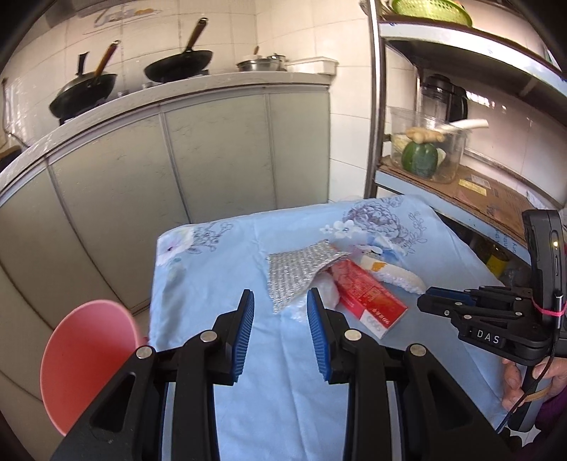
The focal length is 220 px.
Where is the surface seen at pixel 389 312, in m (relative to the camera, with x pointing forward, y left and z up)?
(0.201, -0.113, -0.076)

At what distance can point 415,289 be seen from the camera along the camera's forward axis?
0.766ft

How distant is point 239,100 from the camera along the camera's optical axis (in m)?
0.639

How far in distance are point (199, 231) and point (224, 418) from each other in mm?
279

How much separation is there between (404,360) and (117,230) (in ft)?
2.518

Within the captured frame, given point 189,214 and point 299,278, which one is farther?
point 189,214

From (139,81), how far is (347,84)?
1037 mm

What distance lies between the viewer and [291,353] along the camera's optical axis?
199mm

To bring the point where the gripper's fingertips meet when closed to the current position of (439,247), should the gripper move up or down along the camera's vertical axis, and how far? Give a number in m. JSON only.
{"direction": "up", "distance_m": 0.023}

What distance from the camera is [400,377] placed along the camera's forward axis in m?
0.061

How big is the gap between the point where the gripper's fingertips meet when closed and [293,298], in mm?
66

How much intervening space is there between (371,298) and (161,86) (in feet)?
2.339

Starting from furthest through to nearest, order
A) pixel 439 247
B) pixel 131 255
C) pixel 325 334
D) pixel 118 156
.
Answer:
pixel 131 255 > pixel 118 156 > pixel 439 247 > pixel 325 334

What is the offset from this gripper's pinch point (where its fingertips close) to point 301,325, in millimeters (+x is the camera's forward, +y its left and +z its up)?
(95, -21, -57)

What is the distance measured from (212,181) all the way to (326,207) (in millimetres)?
504

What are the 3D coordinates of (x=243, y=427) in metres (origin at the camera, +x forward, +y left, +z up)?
(0.138, 0.034, -0.164)

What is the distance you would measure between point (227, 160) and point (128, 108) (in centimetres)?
40.6

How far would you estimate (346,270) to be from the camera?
0.252m

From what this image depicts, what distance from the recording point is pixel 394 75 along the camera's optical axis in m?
0.595

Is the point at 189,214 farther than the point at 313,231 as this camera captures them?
Yes

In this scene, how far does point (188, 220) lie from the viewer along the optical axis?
0.737 m

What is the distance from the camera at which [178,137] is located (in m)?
0.574

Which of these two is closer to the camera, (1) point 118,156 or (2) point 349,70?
(1) point 118,156

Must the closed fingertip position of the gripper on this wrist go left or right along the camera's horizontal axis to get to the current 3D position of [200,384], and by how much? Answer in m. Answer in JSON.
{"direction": "left", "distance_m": 0.024}

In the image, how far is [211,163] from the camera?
2.289ft

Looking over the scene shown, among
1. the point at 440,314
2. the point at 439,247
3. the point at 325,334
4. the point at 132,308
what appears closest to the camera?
the point at 325,334

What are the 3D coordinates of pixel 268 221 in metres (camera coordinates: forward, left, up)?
(0.367, 0.022, 0.033)
